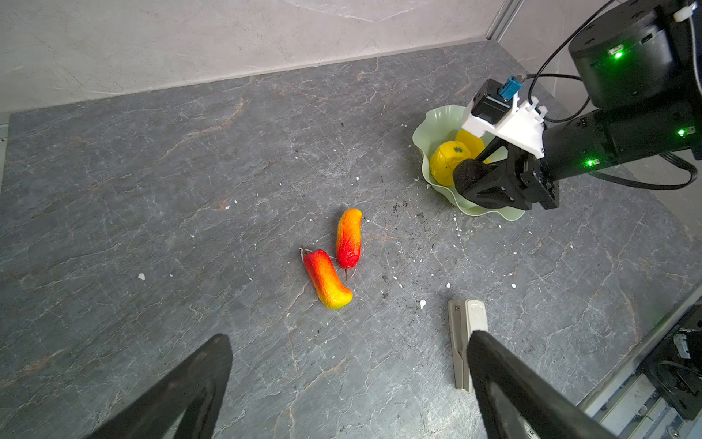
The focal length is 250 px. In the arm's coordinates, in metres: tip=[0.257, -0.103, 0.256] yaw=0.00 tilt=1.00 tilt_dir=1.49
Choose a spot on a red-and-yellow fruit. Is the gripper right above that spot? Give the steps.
Red-and-yellow fruit: at (335, 295)
Going straight down, the gripper lands at: (323, 361)
Offset right in the image ≈ 0.010 m
Offset up in the image ≈ 0.068 m
Image right, in the arm's axes = (cos(yaw), sin(yaw)) = (cos(0.00), sin(0.00)) = (1.000, 0.000)
Image up, in the arm's axes = (-sin(yaw), cos(yaw)) = (0.000, 1.000)
Move = offset right · image right + offset up · image up = 0.010 · (1.000, 0.000) + 0.068 · (0.000, 1.000) = (0.010, 0.068) m
Target = tip + move = (0.257, -0.103) + (0.010, 0.068) = (0.267, -0.035) m
Distance to move = √(0.010² + 0.068²) = 0.069 m
Lined up (within 0.02 m)? 0.069 ≥ 0.02, so no
